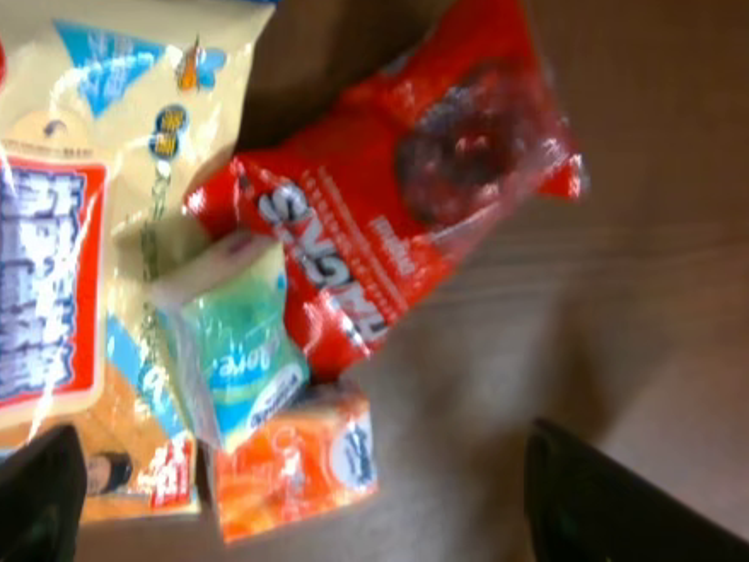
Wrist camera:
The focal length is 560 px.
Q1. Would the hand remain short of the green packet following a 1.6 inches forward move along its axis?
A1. Yes.

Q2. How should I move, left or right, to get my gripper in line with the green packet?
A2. Left.

